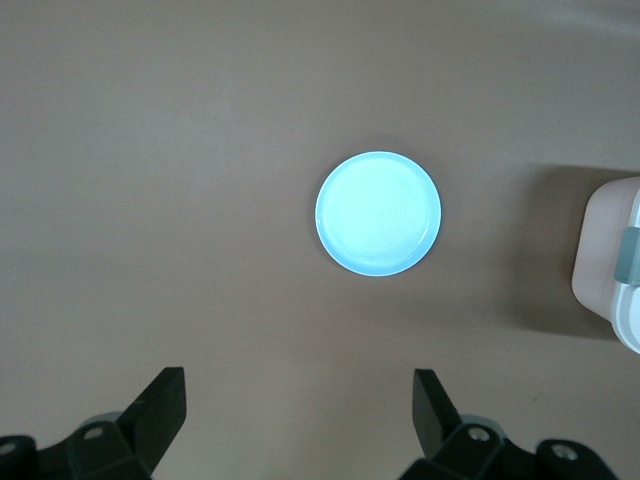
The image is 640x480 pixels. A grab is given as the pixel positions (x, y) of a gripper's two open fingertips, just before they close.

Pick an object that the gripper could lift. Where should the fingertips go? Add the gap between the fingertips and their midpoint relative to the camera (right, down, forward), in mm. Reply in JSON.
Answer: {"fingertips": [[368, 143], [372, 182]], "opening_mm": 57, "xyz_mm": [70, -122, 582]}

